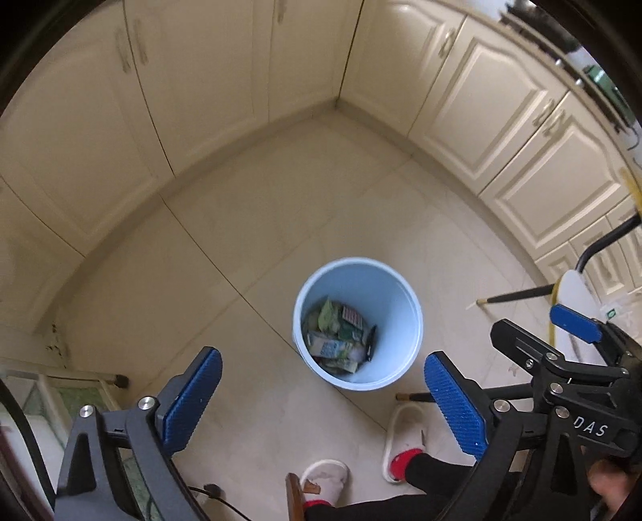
Input: Estimate the camera's range to point 187,330. Answer in cm. Digits only.
Output: 42.7
Input: Depth estimate for point 529,318, please. Answer in cm. Digits only.
Output: 56.4
Input: Distance of point 181,345 from the lens? Answer in cm. Digits only.
Output: 41.5
Input: distance point 181,345 and point 348,424
Answer in cm. Digits only.
Output: 35.3
Input: How far does the camera sit from point 178,354? Answer in cm. Digits only.
Output: 40.7
Input: Give me the direct distance from point 178,294 to point 198,342. Answer in cm. Digits only.
Output: 11.0
Input: what is distance of point 178,294 to the camera
Answer in cm. Digits only.
Output: 45.1
